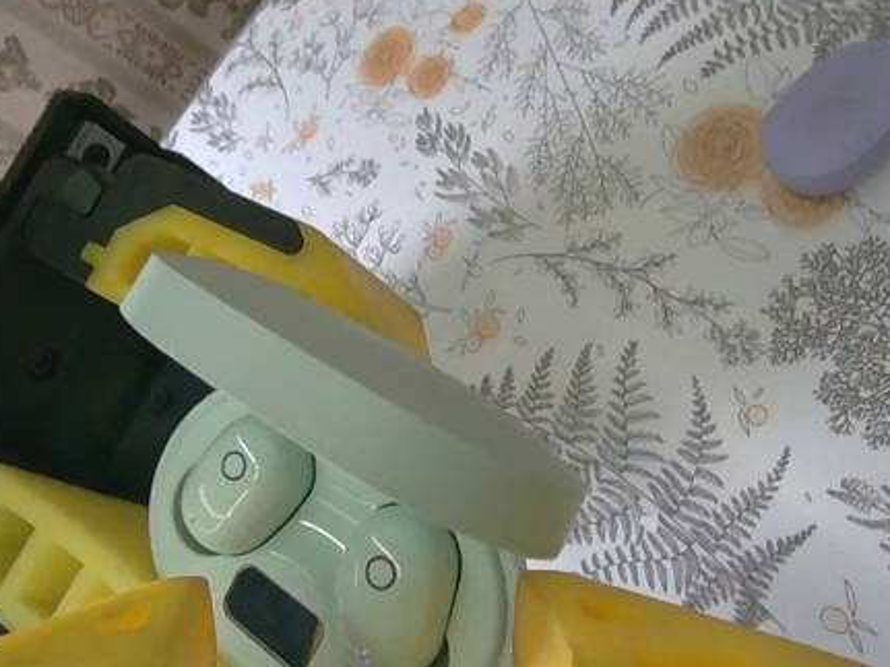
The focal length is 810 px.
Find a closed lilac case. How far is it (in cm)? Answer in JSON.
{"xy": [845, 118], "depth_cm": 29.3}
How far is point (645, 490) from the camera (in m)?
0.32
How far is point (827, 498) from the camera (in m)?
0.28
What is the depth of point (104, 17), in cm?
61.6
